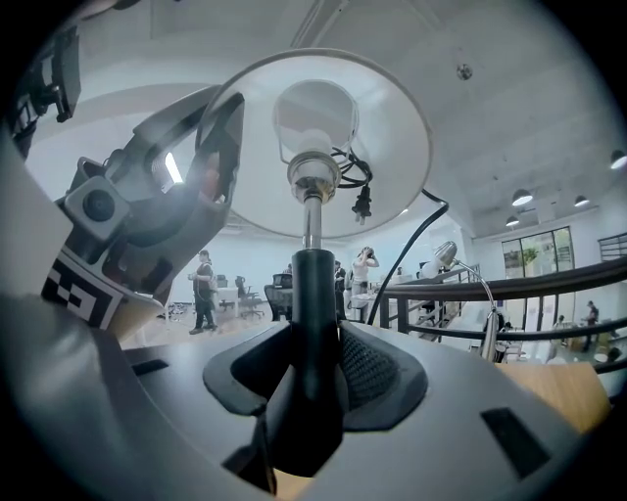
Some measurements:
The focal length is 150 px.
Prompt: Quick one: the point at (274, 288) or the point at (438, 267), which is farther out from the camera?
Response: point at (274, 288)

Prompt: Range to the point at (443, 254) (m)? Just the number.
Response: 0.34

Prompt: From this vantage point, how far off is the point at (388, 295) (m)? Just the number.
Response: 0.87

Prompt: How far apart are the point at (283, 276) and the point at (443, 254) in real space, point to point (m)? Just the number.
Response: 1.62

Prompt: What's the range from the camera to the point at (283, 276) (m)? Just the number.
Response: 1.75

Prompt: Using depth, how far is the point at (388, 295) from the point at (276, 279) (m)? Just the number.
Response: 1.29

